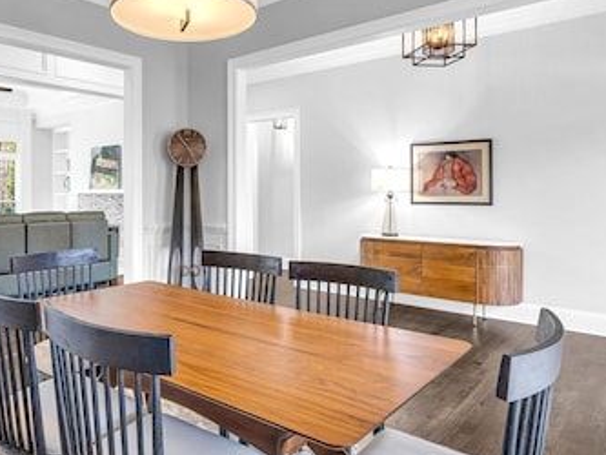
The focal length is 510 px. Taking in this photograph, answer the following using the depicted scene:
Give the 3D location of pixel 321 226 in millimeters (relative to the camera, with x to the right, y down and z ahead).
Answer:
(170, -32, 6367)

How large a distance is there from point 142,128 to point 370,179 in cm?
284

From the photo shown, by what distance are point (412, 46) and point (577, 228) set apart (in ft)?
7.18

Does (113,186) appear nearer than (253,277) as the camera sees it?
No

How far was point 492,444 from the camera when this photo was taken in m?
2.75

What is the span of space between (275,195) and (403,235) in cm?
238

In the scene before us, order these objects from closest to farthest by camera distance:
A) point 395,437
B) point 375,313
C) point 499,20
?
1. point 395,437
2. point 375,313
3. point 499,20

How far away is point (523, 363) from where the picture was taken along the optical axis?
3.49ft

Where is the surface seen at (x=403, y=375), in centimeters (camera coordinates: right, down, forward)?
(26, 40, 152)

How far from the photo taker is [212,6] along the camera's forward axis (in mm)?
1782

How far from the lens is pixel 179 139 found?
398cm

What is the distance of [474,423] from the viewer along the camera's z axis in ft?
9.79

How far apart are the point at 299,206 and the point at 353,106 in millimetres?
1422

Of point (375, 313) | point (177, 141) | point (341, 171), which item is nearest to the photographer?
point (375, 313)

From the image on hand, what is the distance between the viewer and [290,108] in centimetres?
652

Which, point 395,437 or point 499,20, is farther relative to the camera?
point 499,20

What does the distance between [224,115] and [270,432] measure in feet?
10.0

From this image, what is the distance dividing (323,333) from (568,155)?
12.6ft

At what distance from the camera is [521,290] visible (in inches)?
201

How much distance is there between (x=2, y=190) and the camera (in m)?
8.44

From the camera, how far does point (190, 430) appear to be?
159 cm

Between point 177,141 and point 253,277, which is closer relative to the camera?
point 253,277

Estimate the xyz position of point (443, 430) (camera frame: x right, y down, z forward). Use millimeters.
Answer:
(680, 1027, 2873)
